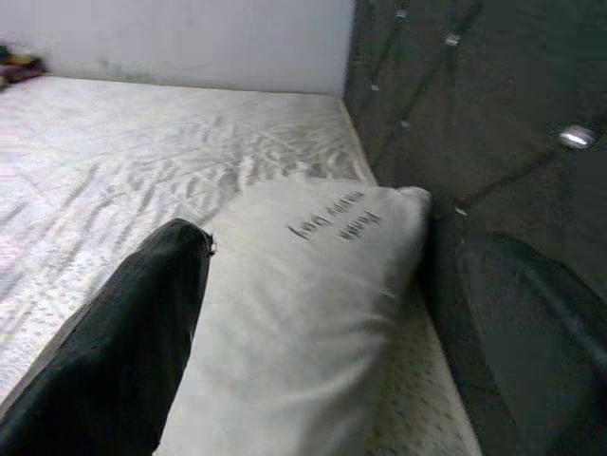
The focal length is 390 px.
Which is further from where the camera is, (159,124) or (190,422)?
(159,124)

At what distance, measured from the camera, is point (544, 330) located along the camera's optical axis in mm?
70

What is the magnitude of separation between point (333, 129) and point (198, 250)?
1066 millimetres

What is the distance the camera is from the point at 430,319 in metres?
0.58

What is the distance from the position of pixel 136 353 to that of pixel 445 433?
48.1 centimetres

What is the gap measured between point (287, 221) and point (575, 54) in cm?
32.4

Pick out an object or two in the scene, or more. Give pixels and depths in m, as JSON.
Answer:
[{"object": "pillow", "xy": [303, 313], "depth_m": 0.374}]

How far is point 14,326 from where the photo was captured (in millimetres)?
521

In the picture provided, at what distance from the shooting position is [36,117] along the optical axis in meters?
1.04

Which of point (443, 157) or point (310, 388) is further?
point (443, 157)

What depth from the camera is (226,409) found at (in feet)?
0.97

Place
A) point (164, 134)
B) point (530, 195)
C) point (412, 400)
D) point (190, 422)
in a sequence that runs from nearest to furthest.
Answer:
1. point (190, 422)
2. point (530, 195)
3. point (412, 400)
4. point (164, 134)

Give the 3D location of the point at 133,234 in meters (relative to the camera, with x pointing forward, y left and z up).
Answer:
(0.693, 0.307, -0.016)

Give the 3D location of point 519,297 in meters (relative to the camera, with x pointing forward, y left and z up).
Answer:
(0.077, -0.043, -0.014)

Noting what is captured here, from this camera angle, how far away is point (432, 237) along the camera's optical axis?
58.0cm

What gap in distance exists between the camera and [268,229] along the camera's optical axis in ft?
1.53

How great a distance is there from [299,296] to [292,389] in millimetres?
94

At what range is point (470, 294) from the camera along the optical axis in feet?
0.32
